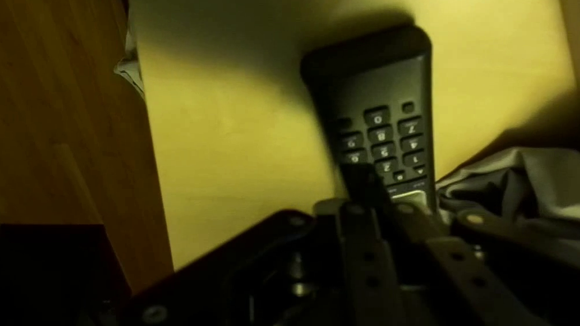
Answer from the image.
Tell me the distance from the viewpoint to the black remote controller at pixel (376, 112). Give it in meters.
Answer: 0.173
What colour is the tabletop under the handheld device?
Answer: The tabletop is yellowish.
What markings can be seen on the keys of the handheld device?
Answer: The keys are marked with light-coloured numbers.
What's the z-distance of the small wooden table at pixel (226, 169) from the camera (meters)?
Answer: 0.231
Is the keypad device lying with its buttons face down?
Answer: No, its buttons face up.
